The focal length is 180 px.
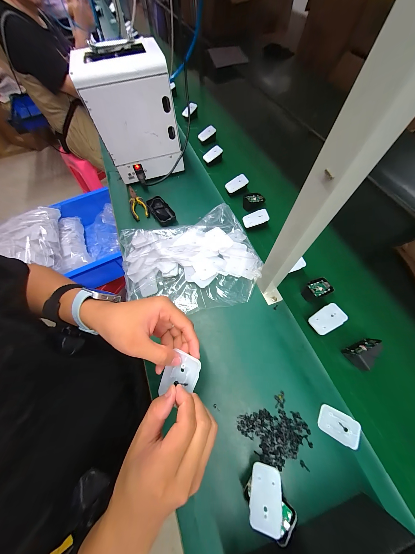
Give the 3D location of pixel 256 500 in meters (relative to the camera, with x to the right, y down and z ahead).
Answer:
(0.073, 0.336, 0.274)

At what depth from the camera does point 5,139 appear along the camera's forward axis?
4.793 ft

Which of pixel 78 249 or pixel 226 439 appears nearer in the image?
pixel 226 439

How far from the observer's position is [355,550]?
0.751 feet

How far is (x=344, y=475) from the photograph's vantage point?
0.304 m

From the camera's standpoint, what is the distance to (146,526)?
0.559ft

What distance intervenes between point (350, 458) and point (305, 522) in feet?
0.393

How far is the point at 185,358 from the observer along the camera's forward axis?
23.1 centimetres

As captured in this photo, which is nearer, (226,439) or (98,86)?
(226,439)

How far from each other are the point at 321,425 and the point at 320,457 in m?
0.046

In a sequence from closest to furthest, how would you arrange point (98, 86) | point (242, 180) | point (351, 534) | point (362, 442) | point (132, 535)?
point (132, 535) < point (351, 534) < point (362, 442) < point (98, 86) < point (242, 180)

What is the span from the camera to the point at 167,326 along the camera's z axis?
0.866 ft

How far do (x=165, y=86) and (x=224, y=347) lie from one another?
0.632 m

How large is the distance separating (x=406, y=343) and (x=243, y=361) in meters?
0.365

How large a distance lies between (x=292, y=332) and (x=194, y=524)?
35.8 centimetres

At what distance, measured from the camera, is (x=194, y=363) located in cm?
22.8

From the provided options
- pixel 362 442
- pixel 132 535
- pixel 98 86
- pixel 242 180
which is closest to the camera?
pixel 132 535

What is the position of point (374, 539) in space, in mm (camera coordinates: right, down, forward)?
(212, 333, 232)

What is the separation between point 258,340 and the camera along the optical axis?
0.400 meters

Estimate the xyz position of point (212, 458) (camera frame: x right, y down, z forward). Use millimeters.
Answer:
(8, 316, 318)

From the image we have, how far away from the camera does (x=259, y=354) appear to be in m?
0.389

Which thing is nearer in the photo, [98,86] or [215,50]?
[98,86]

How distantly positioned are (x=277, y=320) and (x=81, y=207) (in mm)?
950
